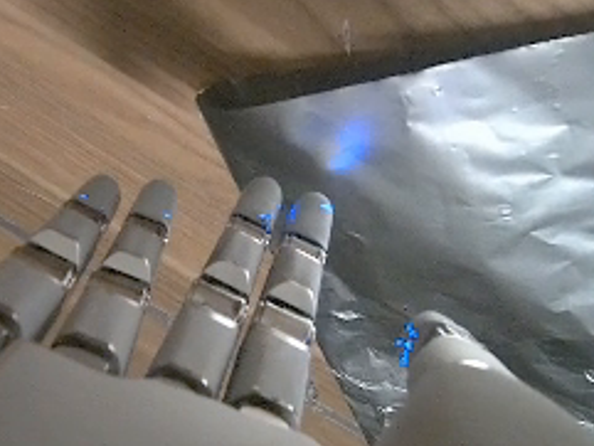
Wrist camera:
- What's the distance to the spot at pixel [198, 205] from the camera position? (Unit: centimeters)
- 28.1 centimeters.
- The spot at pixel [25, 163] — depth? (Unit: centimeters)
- 30.2 centimeters.
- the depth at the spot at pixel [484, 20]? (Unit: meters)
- 0.169 meters.
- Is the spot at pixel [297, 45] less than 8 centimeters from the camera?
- No.
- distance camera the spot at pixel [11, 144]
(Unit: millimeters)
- 292 millimeters.
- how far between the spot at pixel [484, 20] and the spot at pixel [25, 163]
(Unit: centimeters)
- 25.0 centimeters.
